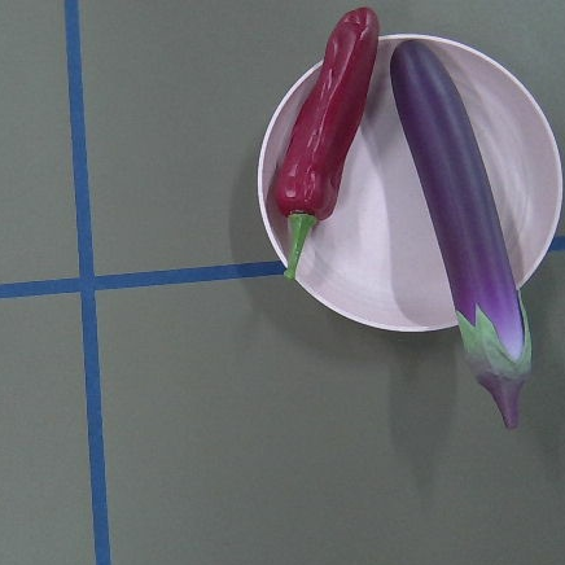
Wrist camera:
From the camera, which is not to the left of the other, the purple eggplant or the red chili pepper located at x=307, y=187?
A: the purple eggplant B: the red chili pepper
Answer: A
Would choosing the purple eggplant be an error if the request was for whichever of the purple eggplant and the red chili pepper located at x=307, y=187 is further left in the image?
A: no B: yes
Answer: B
